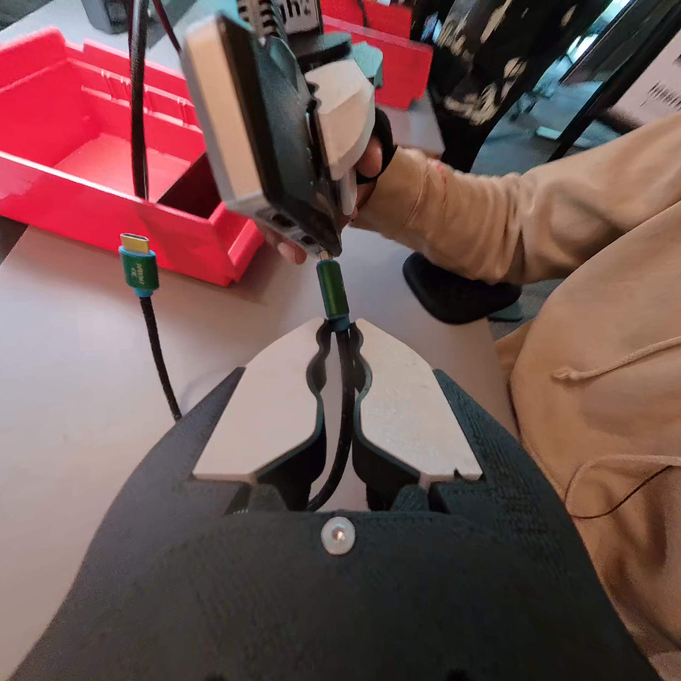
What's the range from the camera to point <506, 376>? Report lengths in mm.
376 millimeters
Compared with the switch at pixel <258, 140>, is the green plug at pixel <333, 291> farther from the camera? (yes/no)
yes
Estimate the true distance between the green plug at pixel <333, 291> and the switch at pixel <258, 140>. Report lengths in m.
0.064 meters
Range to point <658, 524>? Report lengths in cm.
23.3 centimeters
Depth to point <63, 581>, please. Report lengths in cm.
19.6 centimeters
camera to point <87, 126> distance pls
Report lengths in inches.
15.1 inches
